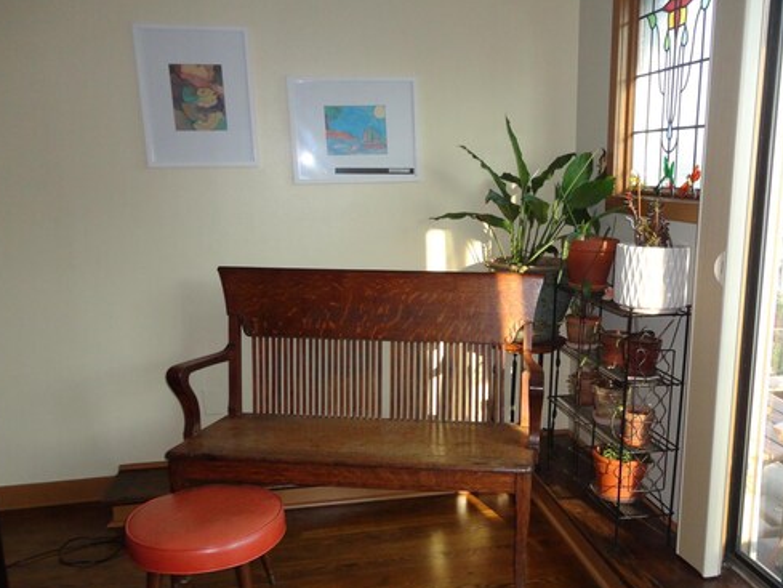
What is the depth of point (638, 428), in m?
2.443
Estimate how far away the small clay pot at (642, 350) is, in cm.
239.8
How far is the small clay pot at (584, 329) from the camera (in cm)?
284.2
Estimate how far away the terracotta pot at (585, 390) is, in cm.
285.7
